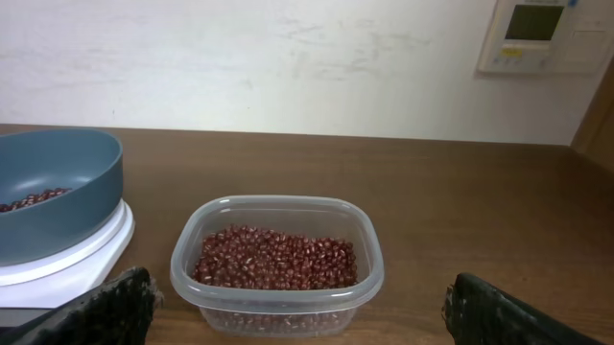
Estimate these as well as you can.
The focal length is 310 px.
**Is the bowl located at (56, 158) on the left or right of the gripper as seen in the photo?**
Should be left.

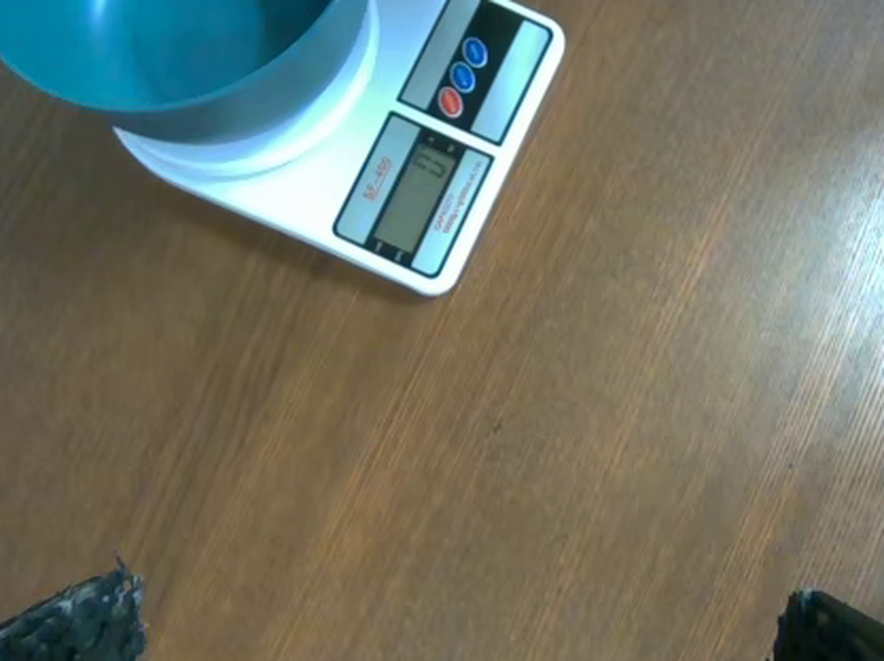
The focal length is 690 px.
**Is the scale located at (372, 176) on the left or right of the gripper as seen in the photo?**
Should be left.

